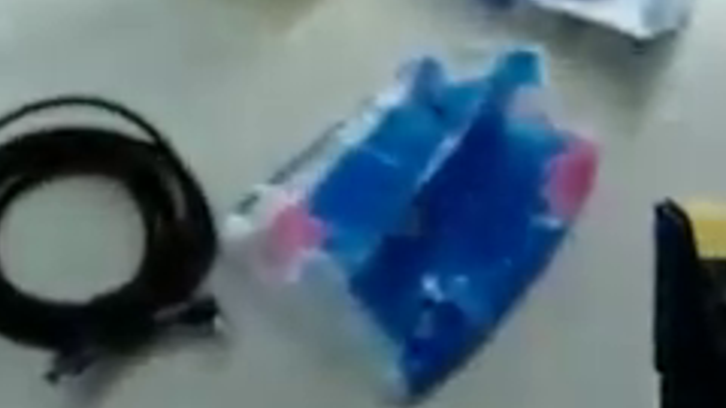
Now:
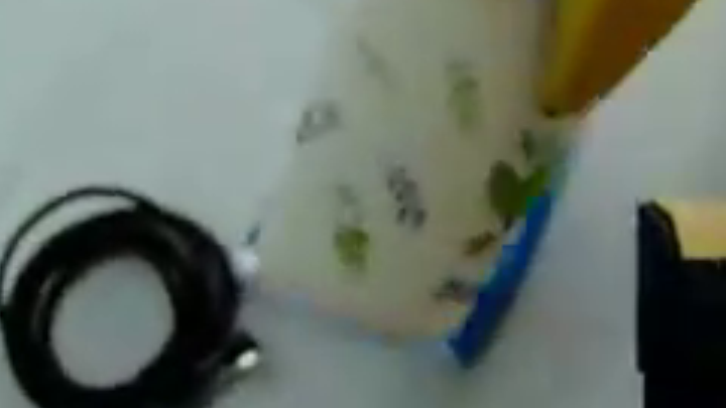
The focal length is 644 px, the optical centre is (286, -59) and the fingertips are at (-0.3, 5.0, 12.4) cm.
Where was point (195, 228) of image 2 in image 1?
[192, 182]
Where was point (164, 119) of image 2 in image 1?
[189, 63]
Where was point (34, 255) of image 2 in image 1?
[16, 144]
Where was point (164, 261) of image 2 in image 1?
[152, 202]
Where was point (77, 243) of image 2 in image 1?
[65, 149]
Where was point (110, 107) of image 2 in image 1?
[136, 30]
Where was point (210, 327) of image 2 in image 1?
[179, 282]
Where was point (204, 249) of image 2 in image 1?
[196, 207]
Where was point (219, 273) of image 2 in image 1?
[202, 231]
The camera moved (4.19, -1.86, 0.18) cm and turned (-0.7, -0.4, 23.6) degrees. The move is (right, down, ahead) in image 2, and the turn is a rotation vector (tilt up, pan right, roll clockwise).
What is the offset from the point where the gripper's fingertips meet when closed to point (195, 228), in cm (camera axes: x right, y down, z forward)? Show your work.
Match in image 1: (192, 182)
Lens distortion: too large to triangulate
Depth ≈ 24.2 cm
Right of the camera ≈ -3.7 cm
Down from the camera ≈ 11.7 cm
From the fingertips = (right, down, depth) − fingertips = (-3.7, 11.7, 24.2) − (-0.3, 5.0, 12.4) = (-3.4, 6.7, 11.8) cm
Between the fingers? no
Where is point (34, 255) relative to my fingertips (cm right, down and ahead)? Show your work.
Match in image 1: (16, 144)
Lens distortion: too large to triangulate
Depth ≈ 24.7 cm
Right of the camera ≈ -11.2 cm
Down from the camera ≈ 14.1 cm
From the fingertips = (right, down, depth) − fingertips = (-11.2, 14.1, 24.7) − (-0.3, 5.0, 12.4) = (-10.9, 9.1, 12.3) cm
Between the fingers? no
